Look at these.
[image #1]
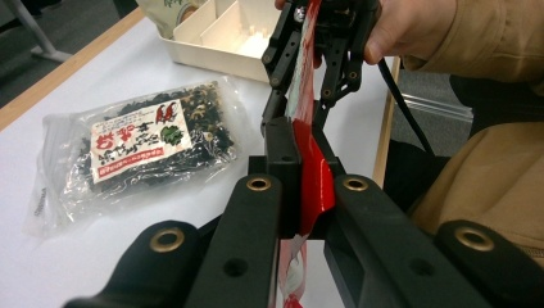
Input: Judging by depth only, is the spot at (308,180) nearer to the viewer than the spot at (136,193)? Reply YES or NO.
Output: YES
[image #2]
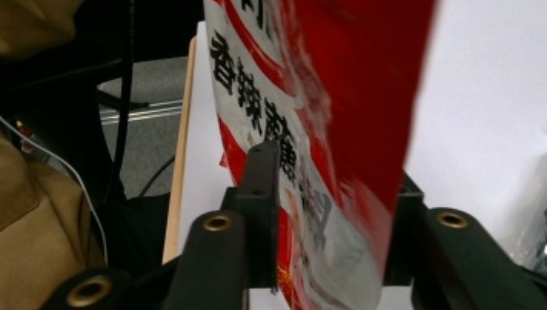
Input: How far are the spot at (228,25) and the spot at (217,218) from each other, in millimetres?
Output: 83 mm
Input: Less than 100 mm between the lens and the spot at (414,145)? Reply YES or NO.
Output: NO
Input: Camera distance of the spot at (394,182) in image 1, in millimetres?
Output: 410 mm
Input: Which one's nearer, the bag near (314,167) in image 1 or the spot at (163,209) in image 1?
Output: the bag near (314,167) in image 1
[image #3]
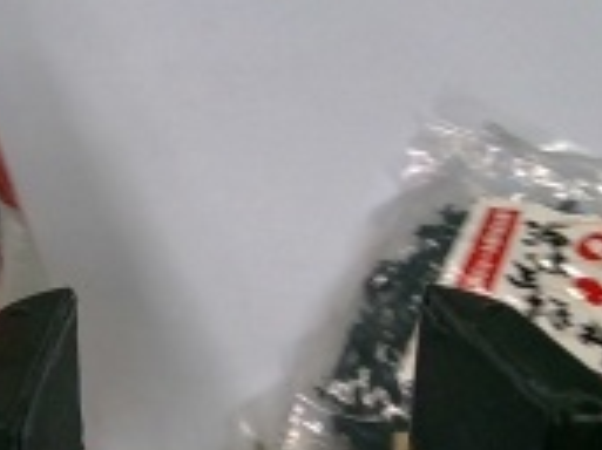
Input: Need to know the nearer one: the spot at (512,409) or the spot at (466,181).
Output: the spot at (512,409)
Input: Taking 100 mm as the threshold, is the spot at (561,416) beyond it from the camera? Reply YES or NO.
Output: NO
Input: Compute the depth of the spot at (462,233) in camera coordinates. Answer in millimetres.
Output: 327 mm
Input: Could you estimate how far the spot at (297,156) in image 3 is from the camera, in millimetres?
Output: 390 mm
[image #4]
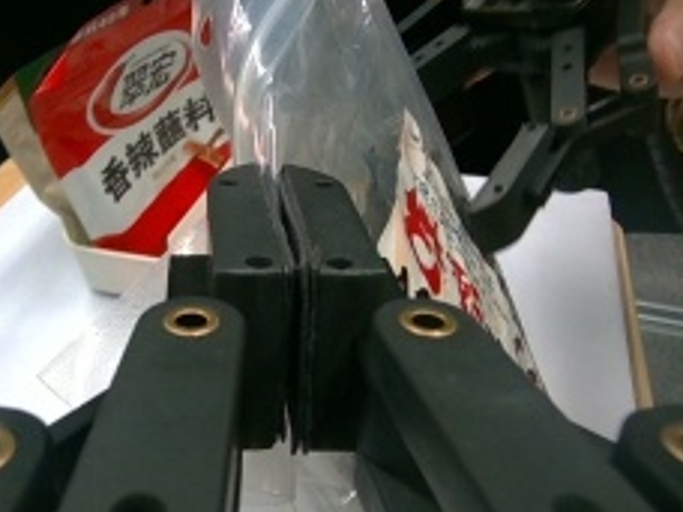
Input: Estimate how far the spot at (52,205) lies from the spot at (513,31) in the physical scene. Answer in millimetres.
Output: 297 mm
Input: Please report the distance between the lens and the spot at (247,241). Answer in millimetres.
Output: 90 mm
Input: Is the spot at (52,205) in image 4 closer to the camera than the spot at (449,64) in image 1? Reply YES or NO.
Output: NO
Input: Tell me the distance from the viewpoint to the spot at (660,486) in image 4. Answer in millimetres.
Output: 63 mm
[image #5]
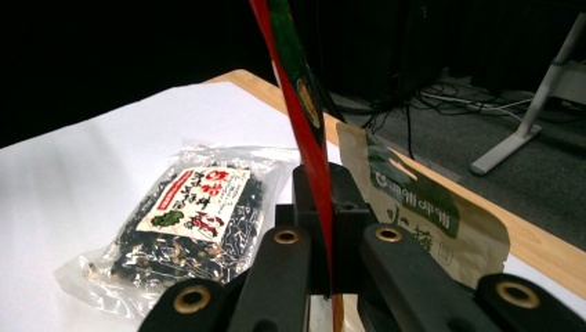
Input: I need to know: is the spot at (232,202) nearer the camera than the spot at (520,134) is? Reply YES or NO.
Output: YES
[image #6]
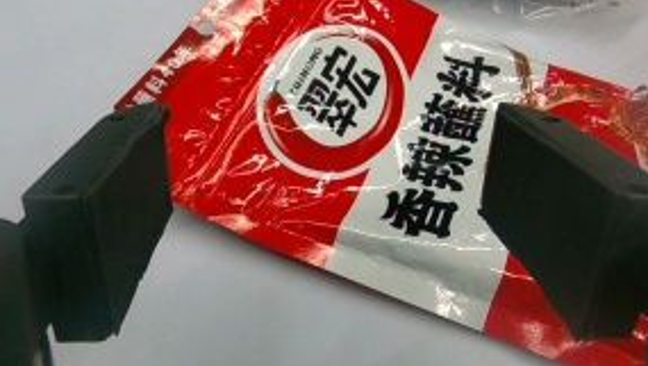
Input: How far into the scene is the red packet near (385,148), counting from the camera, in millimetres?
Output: 211 mm
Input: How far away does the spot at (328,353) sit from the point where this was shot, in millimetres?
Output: 170 mm
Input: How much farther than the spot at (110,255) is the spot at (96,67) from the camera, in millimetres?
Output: 163 mm
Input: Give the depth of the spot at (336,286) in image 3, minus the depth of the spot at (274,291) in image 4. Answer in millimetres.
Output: 247 mm
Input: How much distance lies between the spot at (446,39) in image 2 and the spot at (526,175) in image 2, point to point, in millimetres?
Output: 179 mm
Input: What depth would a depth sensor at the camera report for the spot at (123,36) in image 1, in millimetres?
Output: 543 mm
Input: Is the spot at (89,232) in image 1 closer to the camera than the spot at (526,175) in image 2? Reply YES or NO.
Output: NO
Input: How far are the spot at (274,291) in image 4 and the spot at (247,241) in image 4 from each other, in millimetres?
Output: 10 mm
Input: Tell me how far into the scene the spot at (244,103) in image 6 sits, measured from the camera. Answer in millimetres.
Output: 208 mm
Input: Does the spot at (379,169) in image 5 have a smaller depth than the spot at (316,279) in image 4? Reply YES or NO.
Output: NO
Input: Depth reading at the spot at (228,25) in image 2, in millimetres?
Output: 125 mm
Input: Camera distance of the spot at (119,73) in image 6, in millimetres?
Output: 240 mm
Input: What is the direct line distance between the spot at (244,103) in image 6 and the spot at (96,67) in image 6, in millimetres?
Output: 91 mm
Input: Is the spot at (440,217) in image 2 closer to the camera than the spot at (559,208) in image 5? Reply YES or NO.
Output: YES
